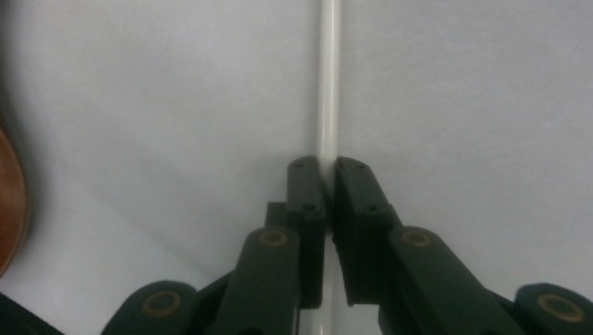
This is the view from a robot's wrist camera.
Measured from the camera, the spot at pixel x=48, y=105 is 0.105 m away.
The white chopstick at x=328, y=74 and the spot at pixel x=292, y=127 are 0.020 m apart.
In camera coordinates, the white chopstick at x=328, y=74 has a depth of 0.102 m.
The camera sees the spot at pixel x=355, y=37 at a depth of 0.101 m.
